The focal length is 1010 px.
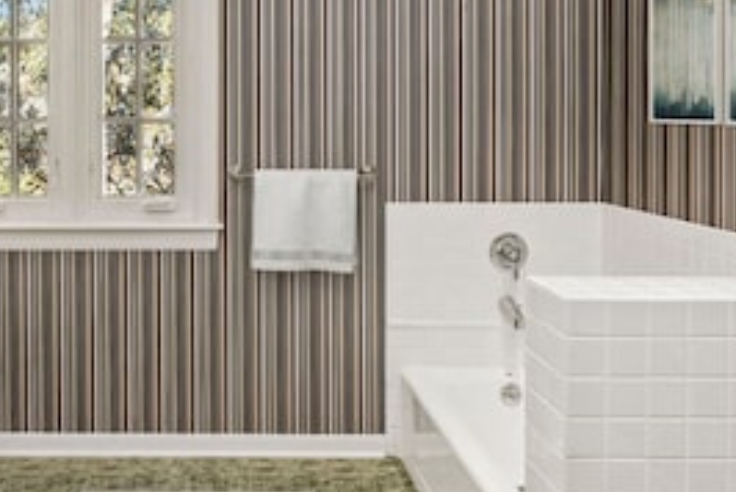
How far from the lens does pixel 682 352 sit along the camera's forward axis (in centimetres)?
202

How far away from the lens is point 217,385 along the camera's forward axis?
3.82 metres

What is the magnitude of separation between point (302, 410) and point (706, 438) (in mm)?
2038

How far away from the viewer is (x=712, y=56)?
309 centimetres

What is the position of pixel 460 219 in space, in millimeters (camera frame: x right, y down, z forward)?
(332, -107, 3894)

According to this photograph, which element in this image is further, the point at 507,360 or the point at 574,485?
the point at 507,360

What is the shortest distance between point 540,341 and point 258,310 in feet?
6.14

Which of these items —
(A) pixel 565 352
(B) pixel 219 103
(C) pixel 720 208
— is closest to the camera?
(A) pixel 565 352

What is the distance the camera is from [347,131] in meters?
3.76

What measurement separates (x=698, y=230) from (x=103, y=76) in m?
2.07

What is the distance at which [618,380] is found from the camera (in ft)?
6.61

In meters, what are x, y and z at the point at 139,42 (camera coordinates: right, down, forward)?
(-0.85, -0.76, 3.65)

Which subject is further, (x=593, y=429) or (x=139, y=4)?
(x=139, y=4)

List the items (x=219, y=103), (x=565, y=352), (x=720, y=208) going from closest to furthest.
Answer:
(x=565, y=352) → (x=720, y=208) → (x=219, y=103)

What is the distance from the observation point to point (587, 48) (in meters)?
3.87

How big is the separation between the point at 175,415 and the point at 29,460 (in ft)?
1.84

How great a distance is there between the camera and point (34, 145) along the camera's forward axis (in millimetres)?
3637

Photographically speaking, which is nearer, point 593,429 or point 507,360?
point 593,429

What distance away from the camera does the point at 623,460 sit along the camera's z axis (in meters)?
2.04

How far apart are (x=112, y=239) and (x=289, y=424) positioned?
3.15 ft

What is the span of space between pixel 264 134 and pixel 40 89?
2.82 feet

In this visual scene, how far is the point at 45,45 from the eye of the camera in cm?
359

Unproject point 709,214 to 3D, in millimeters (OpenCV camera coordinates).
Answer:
(988, -109, 3195)
